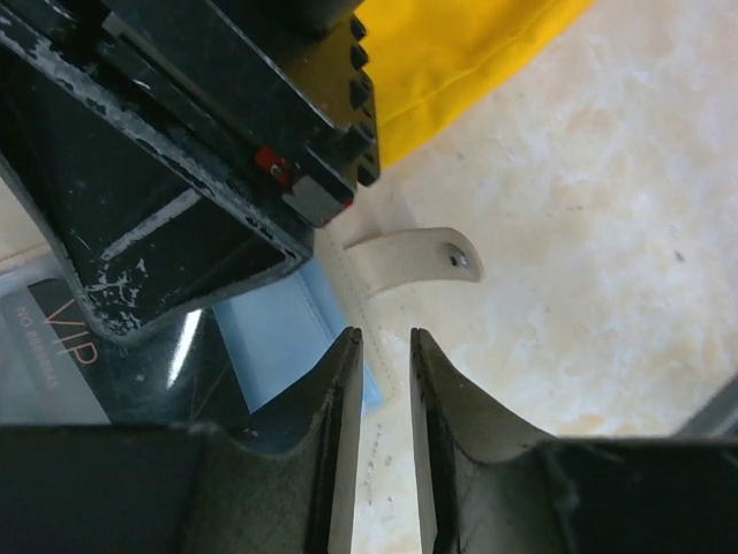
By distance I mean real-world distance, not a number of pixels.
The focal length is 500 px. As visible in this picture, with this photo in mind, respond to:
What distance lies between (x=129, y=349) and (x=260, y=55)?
112mm

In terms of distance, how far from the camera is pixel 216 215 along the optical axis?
0.353ft

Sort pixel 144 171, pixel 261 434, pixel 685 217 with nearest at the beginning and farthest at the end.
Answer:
1. pixel 261 434
2. pixel 144 171
3. pixel 685 217

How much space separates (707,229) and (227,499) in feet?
0.999

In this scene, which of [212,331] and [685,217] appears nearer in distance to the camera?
[212,331]

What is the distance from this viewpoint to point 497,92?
21.2cm

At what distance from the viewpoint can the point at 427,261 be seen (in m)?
0.191

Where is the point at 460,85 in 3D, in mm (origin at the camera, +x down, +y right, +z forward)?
(-65, 31, 169)

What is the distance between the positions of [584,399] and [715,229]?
5.06 inches

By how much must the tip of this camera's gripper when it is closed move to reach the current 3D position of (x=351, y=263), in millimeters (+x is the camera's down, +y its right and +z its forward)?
(-24, -12, 40)

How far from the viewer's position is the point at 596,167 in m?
0.235

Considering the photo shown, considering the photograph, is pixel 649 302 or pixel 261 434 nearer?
pixel 261 434

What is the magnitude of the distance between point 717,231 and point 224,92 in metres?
0.295

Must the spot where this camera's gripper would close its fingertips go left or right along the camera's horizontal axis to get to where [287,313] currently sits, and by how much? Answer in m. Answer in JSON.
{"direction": "left", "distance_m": 0.033}

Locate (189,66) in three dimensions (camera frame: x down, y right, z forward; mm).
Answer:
(-29, -25, 69)

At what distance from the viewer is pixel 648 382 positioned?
25.5 cm

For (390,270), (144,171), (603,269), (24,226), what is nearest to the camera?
(144,171)

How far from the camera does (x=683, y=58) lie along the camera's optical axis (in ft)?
0.837

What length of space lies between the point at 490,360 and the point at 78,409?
15.4 cm

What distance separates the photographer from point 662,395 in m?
0.259

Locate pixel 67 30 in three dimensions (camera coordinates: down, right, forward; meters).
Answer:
(-0.035, -0.042, 0.071)

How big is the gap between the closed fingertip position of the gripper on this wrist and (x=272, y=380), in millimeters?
47

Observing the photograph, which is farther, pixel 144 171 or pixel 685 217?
pixel 685 217

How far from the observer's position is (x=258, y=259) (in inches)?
4.16

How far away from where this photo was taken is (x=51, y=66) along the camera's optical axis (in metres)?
0.073

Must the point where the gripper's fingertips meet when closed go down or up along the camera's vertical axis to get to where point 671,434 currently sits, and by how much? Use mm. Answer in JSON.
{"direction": "down", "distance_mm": 66}

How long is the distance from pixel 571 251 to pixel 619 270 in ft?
0.111
